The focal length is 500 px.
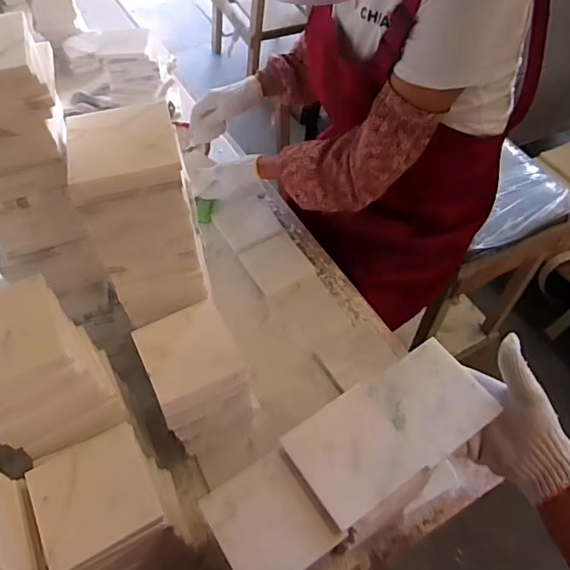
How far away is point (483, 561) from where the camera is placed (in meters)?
1.341

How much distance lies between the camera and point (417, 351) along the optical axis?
1.750ft

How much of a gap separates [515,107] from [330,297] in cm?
45.1

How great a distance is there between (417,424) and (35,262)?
1.477ft

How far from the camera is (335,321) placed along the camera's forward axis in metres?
0.826

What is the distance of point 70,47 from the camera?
49.08 inches

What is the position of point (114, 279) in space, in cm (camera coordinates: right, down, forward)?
(-19.4, -0.7, 56.6)

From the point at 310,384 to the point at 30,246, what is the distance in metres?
0.427

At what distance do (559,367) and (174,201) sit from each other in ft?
5.596

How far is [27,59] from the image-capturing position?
416 millimetres

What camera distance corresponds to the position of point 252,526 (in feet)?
1.471

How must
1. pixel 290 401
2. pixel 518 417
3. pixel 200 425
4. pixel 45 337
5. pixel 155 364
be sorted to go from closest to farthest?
pixel 45 337, pixel 518 417, pixel 155 364, pixel 200 425, pixel 290 401

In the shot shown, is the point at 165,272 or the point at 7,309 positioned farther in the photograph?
the point at 165,272

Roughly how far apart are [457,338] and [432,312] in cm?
44.8

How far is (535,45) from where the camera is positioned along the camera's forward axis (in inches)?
30.19

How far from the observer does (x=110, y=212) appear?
48.2 cm

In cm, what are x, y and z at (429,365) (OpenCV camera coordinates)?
(15.3, 8.5, 52.5)

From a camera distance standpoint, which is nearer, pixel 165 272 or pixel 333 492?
pixel 333 492

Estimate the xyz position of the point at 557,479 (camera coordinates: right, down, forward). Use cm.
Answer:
(25.7, 18.4, 46.8)

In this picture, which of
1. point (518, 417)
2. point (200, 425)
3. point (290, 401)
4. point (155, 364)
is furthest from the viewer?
point (290, 401)

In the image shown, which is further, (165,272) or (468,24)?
(468,24)

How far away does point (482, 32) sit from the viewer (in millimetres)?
641

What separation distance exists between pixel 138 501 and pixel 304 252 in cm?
56.4
